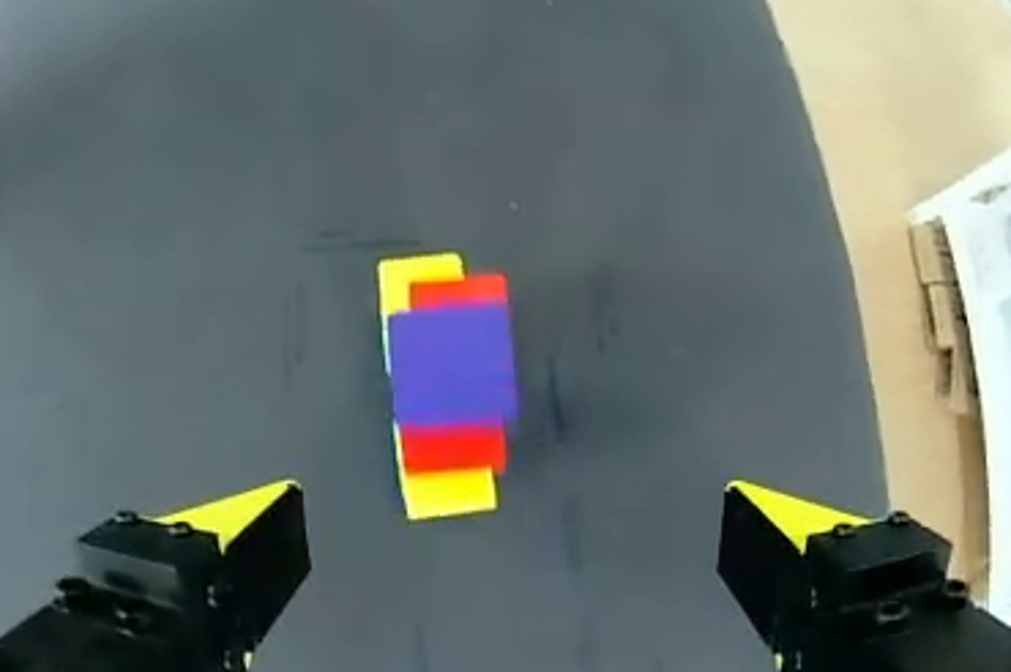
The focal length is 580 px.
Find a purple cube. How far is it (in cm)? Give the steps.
Pixel: (452, 361)
Endpoints: (392, 368), (512, 363)
Size in the image = sqrt((512 - 392)^2 + (368 - 363)^2) = 120 px
Real size: about 3.6 cm
Depth = focal length * real size / size in the image = 580 * 3.6 / 120 = 17.4 cm
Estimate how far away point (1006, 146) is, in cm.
156.6
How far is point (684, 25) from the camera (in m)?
0.384
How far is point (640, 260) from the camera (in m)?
0.321
